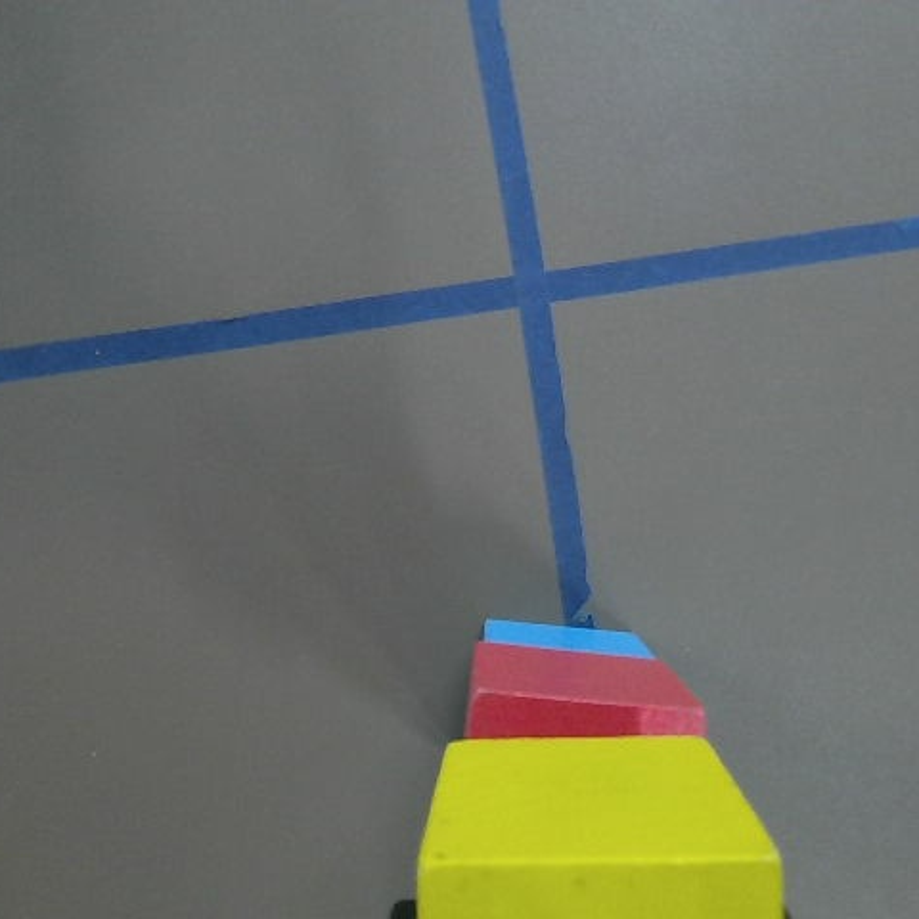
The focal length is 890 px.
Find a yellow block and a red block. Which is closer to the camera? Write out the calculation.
Yellow block: pixel (556, 828), depth ≈ 13.9 cm
Red block: pixel (527, 690), depth ≈ 20.1 cm
Depths: 13.9 < 20.1
Closer: yellow block
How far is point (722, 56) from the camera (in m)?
0.28
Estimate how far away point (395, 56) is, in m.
0.28
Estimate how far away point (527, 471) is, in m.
0.28
